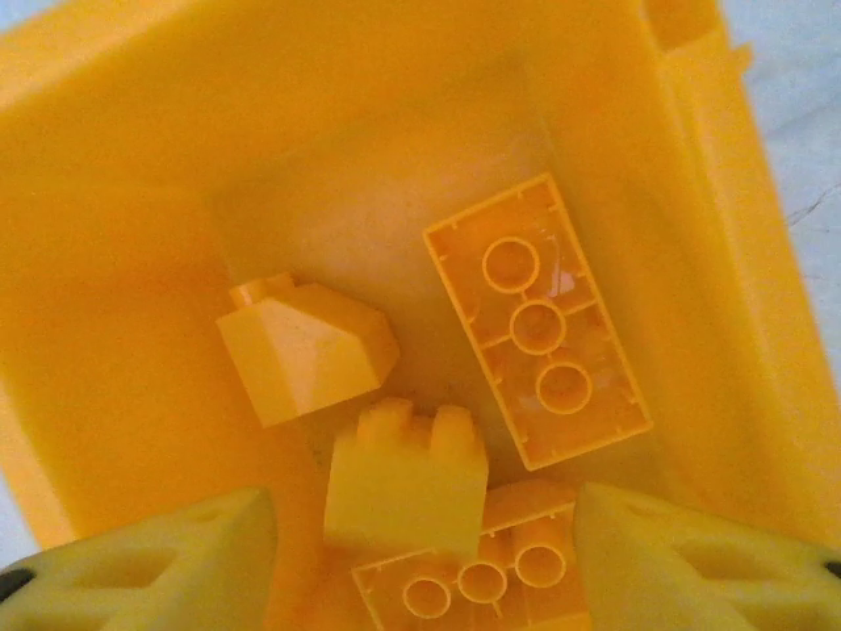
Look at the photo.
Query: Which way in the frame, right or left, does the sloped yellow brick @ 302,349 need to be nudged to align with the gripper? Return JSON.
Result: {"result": "right"}
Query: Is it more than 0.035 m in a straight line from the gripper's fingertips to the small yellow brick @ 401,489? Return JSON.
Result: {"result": false}
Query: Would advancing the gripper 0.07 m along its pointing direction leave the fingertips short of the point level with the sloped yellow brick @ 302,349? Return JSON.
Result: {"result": false}
